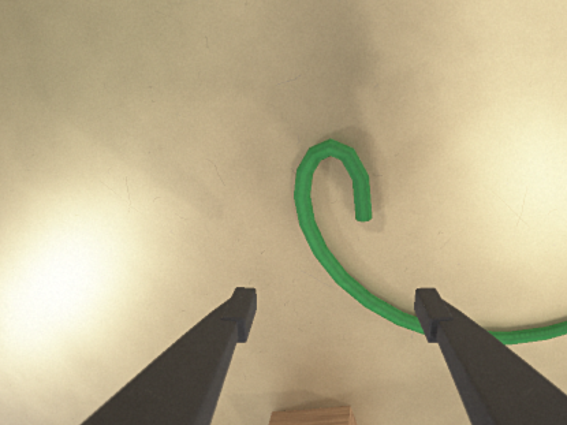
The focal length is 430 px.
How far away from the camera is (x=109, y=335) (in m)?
0.21

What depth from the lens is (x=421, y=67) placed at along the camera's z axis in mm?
130

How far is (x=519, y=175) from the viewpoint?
139 mm

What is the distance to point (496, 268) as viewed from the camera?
156 millimetres

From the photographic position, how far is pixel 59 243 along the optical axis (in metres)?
0.19

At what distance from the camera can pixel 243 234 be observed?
169 mm

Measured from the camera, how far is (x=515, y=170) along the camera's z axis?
0.453ft

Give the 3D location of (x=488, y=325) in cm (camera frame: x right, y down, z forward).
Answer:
(8.8, 5.0, 16.8)

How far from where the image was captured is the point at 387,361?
18.5 cm

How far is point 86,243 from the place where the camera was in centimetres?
18.8

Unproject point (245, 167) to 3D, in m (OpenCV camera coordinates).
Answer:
(-0.014, -0.016, 0.157)

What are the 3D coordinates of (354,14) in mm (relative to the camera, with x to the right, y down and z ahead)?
(23, -64, 127)
